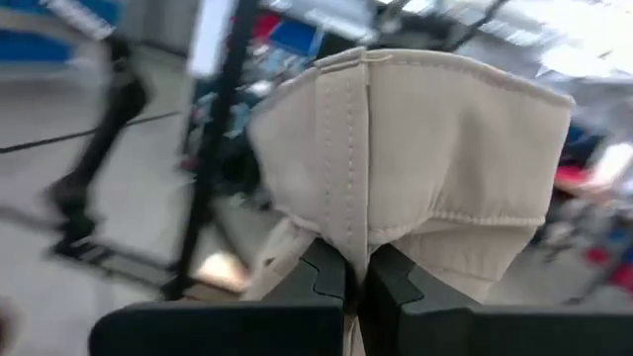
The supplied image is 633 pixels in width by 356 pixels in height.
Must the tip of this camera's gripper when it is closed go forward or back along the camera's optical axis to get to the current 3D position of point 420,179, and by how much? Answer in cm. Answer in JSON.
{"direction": "back", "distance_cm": 2.5}

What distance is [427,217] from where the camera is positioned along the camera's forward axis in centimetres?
8.9

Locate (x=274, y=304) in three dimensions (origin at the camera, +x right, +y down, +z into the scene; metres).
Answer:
(-0.005, 0.014, 0.035)

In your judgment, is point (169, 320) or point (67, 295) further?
point (67, 295)

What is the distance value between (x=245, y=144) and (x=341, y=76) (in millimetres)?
2473

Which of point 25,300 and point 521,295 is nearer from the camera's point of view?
point 25,300

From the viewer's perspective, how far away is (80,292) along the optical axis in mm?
1428

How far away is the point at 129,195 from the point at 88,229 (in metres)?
1.78

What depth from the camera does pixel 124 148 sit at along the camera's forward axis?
2.84m

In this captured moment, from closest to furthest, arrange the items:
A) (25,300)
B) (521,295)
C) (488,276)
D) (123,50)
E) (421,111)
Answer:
(421,111), (488,276), (123,50), (25,300), (521,295)

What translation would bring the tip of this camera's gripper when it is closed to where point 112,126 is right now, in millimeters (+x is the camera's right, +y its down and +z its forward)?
(-408, -123, 507)

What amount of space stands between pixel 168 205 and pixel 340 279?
2.44 metres

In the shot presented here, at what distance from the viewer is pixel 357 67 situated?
77 mm

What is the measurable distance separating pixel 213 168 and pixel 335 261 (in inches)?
20.26

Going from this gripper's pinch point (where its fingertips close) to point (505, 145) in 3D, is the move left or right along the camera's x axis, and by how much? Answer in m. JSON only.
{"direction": "right", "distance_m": 0.045}

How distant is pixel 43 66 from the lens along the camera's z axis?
136.65 inches

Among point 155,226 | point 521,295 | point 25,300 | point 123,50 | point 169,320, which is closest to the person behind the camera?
point 169,320

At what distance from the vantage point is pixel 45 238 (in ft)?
5.38

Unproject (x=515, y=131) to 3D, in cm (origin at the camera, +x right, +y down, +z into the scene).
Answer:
(5.9, -1.5, 9.5)

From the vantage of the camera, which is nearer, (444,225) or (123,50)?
(444,225)

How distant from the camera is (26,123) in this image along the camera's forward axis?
8.731 feet

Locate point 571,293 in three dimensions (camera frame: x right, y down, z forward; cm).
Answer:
(230.9, 103.0, 287.8)

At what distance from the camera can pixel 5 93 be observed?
303.4cm

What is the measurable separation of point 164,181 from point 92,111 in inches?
62.10

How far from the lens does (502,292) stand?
254.4 centimetres

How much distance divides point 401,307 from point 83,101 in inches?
173.57

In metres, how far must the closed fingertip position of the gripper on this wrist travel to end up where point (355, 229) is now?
0.03
